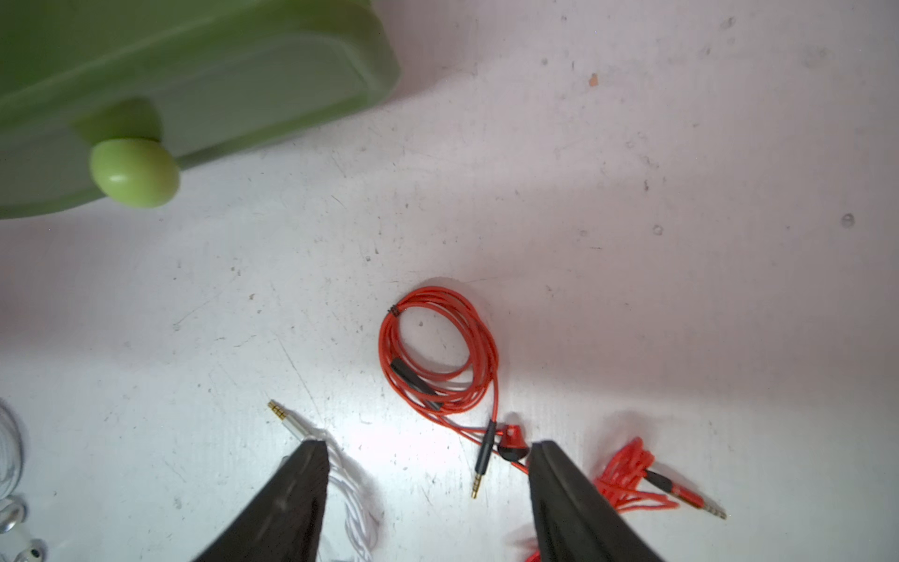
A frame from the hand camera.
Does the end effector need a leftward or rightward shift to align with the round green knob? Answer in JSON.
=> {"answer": "left"}
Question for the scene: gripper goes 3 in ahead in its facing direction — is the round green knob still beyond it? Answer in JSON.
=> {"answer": false}
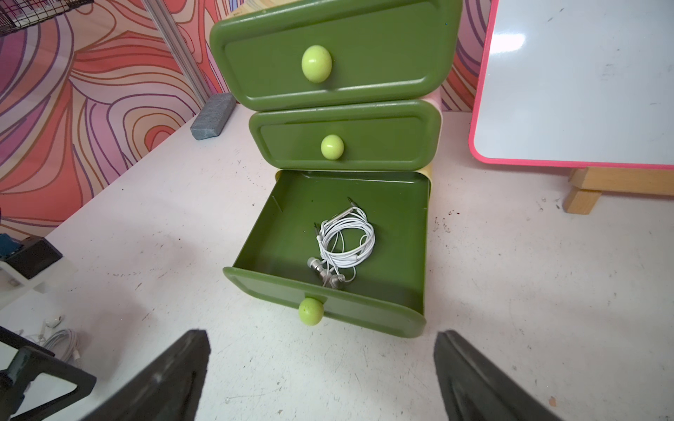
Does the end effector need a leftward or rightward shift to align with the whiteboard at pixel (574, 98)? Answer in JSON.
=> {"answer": "right"}
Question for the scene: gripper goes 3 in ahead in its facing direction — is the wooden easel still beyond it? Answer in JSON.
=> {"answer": true}
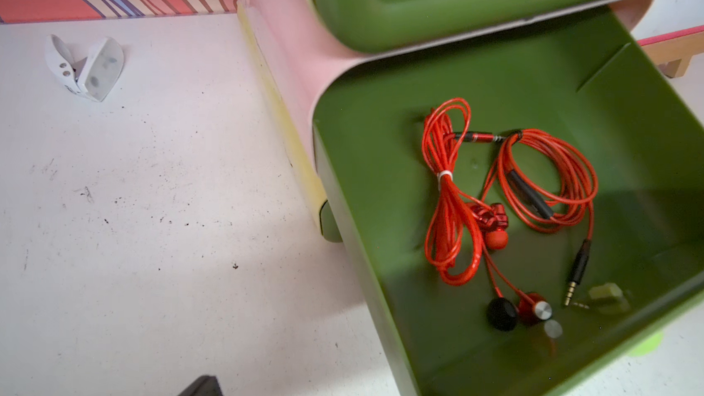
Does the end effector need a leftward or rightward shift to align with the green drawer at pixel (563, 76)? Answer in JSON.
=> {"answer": "right"}
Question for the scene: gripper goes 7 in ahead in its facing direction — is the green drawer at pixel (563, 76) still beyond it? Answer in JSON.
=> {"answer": false}
